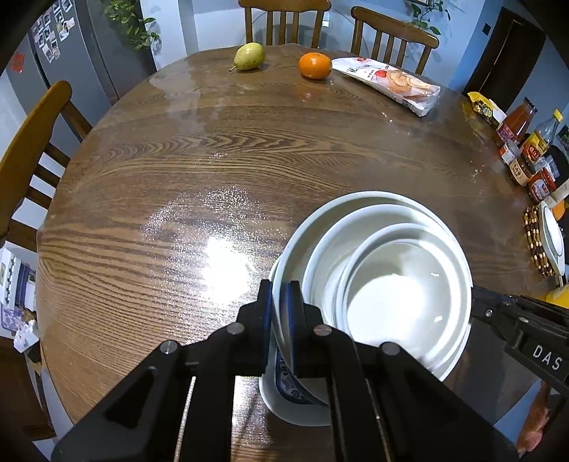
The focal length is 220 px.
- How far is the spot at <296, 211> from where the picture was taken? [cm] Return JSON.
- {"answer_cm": 21.3}
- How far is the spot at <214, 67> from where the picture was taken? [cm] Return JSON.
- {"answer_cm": 35.2}
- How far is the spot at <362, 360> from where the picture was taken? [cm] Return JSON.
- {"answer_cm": 6.7}
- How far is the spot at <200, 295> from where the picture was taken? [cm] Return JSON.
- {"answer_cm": 17.3}
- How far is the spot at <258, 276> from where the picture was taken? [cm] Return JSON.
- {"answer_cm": 18.5}
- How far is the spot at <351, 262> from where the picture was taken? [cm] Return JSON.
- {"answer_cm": 11.4}
